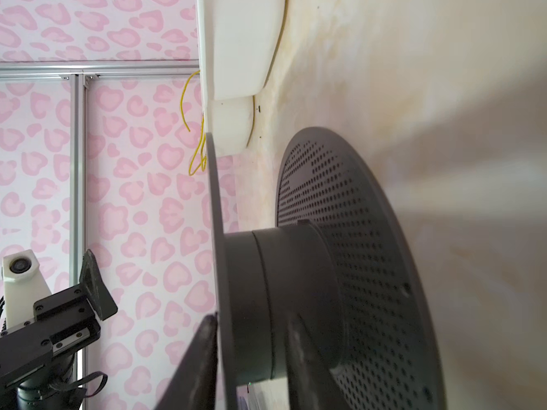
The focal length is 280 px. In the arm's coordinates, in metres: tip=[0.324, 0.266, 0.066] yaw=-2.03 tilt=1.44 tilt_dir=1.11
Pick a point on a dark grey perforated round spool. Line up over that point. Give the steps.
Dark grey perforated round spool: at (387, 373)
Going straight down, the gripper lands at: (392, 309)
Offset right in the picture ≈ 0.007 m
Offset up in the picture ≈ -0.024 m
Picture right, in the arm's axes = (cos(yaw), sin(yaw)) = (cos(-2.03), sin(-2.03)) = (-0.443, -0.896)
Picture up, in the arm's axes = (-sin(yaw), cos(yaw)) = (0.896, -0.443)
Move = offset right × picture right + offset up × picture up = 0.007 × (-0.443, -0.896) + (-0.024) × (0.896, -0.443) = (-0.025, 0.004) m
Goal = tip + move = (0.324, 0.266) + (-0.025, 0.004) = (0.299, 0.270) m
Distance to move = √((-0.025)² + 0.004²) = 0.025 m
Lined up already (within 0.02 m)? 0.025 ≥ 0.02, so no
